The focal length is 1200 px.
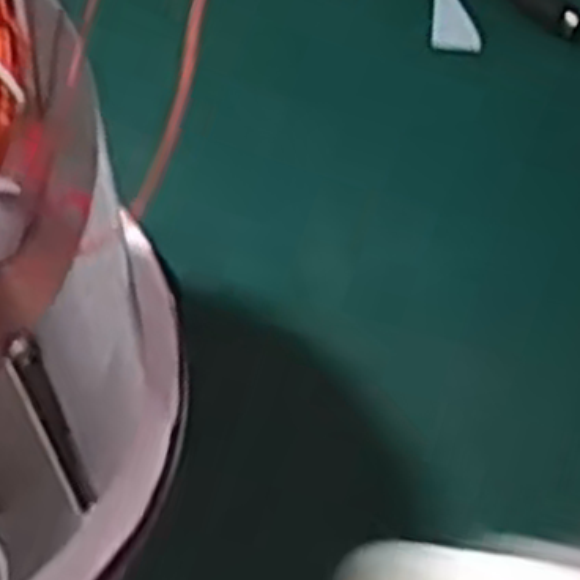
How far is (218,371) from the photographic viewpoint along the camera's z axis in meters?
0.41

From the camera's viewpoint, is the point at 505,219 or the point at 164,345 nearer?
the point at 164,345

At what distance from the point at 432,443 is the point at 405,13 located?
170 millimetres

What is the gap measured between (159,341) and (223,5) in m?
0.15

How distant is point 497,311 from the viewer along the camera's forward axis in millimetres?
395

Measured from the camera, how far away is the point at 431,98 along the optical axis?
1.437 feet

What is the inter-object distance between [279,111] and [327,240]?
0.05 m

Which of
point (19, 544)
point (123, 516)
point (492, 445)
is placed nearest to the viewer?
point (19, 544)

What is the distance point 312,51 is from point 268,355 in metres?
0.12

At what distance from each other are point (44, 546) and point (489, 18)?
0.27 metres

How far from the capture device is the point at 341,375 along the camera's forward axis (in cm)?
40.0

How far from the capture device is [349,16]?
45.7cm

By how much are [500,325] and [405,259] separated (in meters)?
0.04

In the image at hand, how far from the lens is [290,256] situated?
0.41 meters

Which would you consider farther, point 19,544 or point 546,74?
point 546,74

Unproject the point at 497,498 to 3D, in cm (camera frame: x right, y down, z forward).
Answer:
(6.6, 6.7, 38.1)

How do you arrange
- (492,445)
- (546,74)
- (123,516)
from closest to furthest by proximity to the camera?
(123,516) < (492,445) < (546,74)

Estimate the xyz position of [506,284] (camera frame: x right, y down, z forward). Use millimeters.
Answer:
(72, -2, 398)

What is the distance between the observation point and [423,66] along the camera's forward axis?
1.463 ft

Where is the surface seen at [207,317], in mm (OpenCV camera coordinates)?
(-28, 9, 405)

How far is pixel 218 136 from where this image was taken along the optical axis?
42.6cm

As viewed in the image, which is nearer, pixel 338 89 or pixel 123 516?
pixel 123 516

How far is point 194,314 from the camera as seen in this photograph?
40.4 cm
